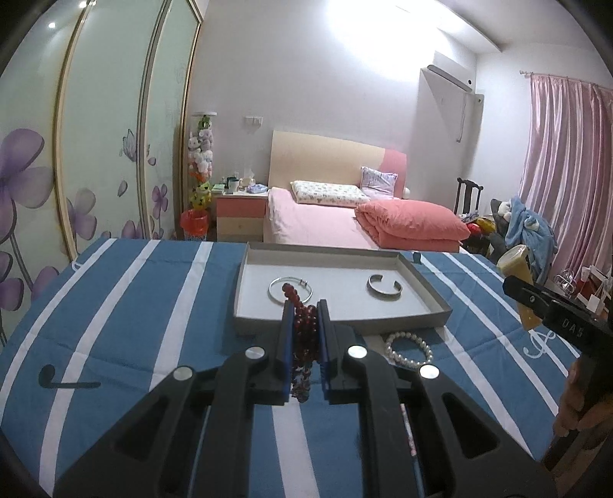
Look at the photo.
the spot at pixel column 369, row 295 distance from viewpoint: 1.3 feet
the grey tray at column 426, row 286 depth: 1.3 feet
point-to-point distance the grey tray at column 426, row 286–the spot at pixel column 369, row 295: 0.4 feet
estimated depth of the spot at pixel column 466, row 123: 7.5 feet
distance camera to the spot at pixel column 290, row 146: 6.8 feet
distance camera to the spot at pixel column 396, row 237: 4.3 feet
